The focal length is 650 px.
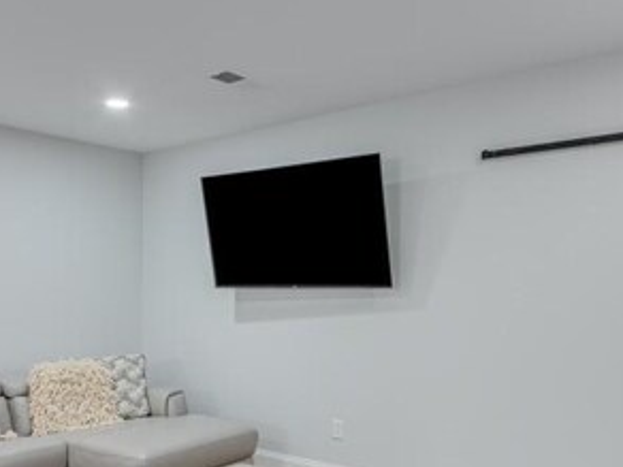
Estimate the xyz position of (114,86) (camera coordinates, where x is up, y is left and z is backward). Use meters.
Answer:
(0.81, 1.11, -3.68)

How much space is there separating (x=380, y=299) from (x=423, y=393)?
2.03ft

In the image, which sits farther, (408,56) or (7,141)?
(7,141)

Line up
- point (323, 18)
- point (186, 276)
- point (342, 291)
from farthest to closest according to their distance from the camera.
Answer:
point (186, 276), point (342, 291), point (323, 18)

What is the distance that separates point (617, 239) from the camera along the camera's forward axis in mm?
3238

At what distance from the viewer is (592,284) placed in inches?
129

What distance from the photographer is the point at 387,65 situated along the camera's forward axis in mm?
3455

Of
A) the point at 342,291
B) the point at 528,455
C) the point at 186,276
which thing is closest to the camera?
the point at 528,455

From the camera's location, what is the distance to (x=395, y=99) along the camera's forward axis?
4.08m

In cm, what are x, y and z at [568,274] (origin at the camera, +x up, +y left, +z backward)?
(-21, -130, -336)

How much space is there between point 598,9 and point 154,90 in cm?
229

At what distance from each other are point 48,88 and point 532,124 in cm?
267

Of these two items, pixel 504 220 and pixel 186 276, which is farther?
pixel 186 276

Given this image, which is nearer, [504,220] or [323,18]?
[323,18]

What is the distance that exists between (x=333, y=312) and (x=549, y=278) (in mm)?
1385

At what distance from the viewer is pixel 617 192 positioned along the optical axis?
10.7 feet

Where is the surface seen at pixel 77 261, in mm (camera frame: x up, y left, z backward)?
(-220, 1784, -4919)

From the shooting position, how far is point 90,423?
13.2 feet

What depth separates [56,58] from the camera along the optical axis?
3239 millimetres

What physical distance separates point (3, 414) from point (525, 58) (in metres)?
3.59

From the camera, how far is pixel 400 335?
12.9 ft

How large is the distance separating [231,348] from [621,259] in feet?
8.86

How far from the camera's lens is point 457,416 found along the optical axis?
12.1ft
